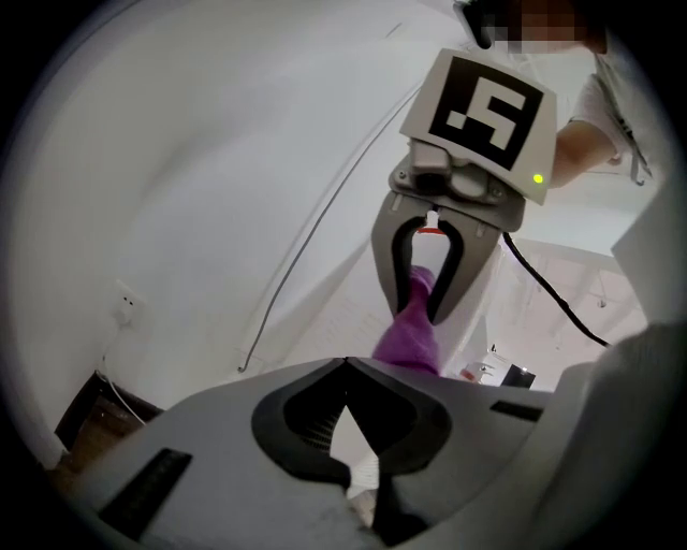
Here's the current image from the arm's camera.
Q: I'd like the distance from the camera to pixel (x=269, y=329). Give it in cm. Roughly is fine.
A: 33 cm
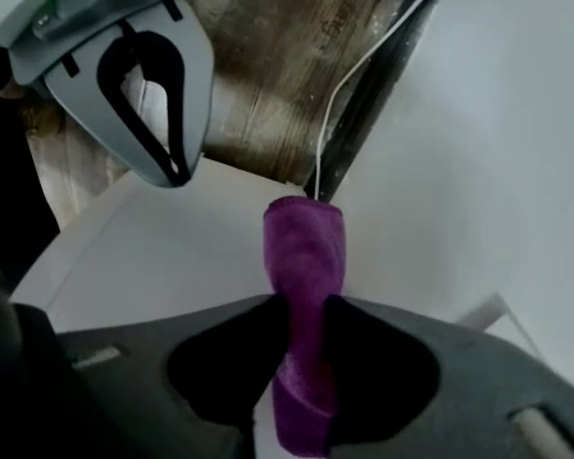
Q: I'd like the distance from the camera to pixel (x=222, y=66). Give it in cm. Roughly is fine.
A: 23 cm
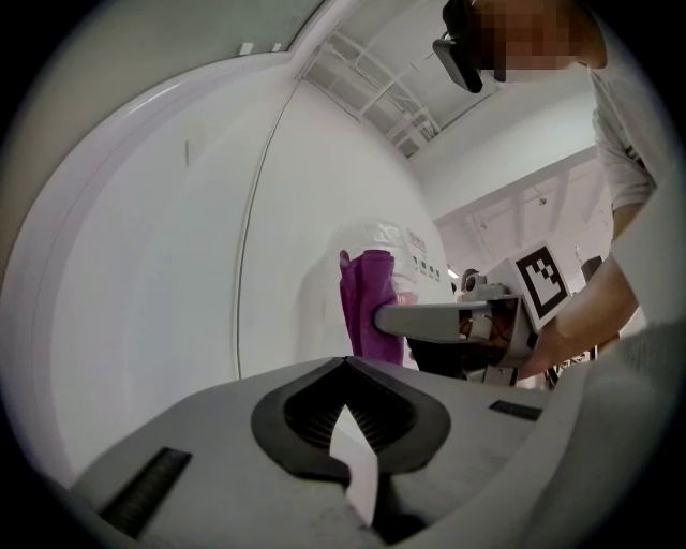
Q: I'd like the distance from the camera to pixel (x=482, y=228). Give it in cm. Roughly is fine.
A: 307 cm
